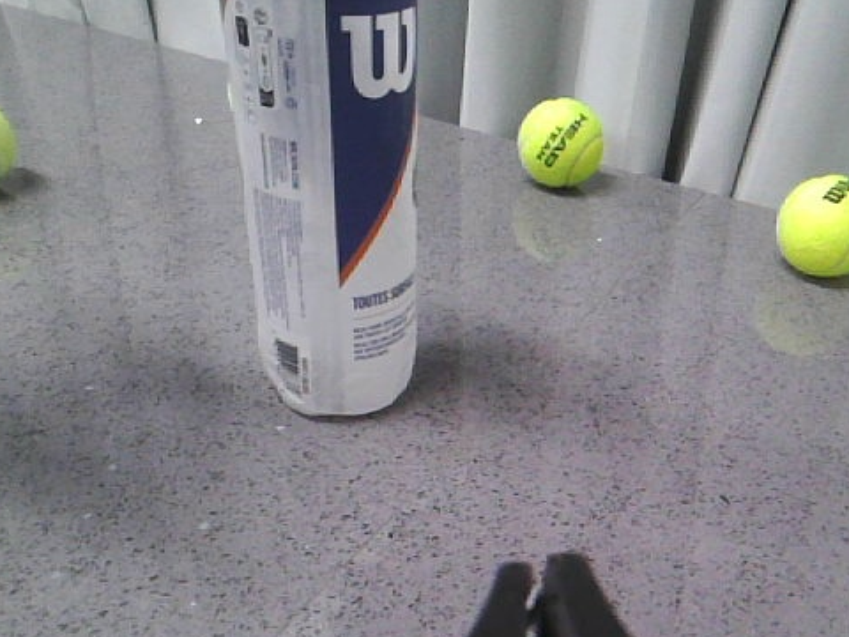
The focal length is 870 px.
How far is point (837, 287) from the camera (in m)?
0.592
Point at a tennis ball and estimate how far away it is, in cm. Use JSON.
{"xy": [826, 229], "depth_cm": 56.4}
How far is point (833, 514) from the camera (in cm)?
40.2
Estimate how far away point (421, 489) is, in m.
0.384
